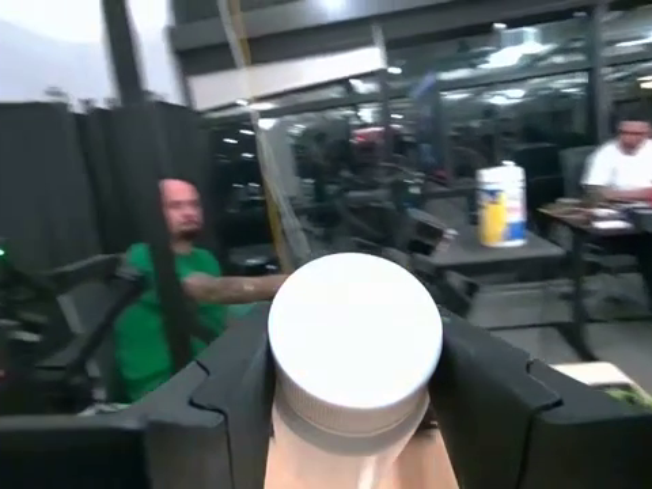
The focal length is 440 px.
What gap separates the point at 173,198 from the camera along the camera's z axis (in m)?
1.669

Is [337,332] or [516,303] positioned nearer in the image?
[337,332]

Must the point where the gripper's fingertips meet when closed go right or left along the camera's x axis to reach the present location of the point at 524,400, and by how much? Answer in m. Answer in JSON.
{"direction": "right", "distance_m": 0.020}

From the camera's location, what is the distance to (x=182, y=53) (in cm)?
400.1

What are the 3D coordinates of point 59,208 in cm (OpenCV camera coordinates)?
(-146.3, -19.7, 236.0)

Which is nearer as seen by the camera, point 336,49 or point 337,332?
point 337,332

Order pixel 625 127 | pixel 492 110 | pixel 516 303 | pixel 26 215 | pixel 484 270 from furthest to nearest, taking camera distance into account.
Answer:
pixel 492 110 → pixel 516 303 → pixel 625 127 → pixel 26 215 → pixel 484 270

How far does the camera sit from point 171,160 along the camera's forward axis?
295.7 cm

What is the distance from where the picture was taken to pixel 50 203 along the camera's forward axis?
2.330 meters

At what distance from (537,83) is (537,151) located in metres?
0.586

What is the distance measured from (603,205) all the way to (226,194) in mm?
2881

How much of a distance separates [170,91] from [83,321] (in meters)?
3.357

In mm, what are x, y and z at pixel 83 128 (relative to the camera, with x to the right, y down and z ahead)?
(-1468, -703, 2614)

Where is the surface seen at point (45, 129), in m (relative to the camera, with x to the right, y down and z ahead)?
(-1.553, -0.635, 2.380)

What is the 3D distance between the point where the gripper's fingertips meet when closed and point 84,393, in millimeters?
881

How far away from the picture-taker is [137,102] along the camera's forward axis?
0.671m

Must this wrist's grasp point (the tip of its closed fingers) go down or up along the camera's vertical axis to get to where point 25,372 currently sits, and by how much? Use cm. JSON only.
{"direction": "down", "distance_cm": 20.6}

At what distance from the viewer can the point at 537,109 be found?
3.713 meters

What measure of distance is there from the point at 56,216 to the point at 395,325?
2.709m

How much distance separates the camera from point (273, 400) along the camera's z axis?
3.63 inches

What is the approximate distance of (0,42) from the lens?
248.7 cm

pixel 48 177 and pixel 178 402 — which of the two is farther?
pixel 48 177

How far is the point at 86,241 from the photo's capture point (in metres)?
2.459

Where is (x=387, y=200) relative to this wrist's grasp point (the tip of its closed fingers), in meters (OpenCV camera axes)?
(0.076, -0.079, 0.492)

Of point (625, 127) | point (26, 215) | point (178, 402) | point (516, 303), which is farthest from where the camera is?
point (516, 303)

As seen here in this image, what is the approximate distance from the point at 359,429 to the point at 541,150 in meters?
4.027

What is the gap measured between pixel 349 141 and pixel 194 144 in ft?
4.488
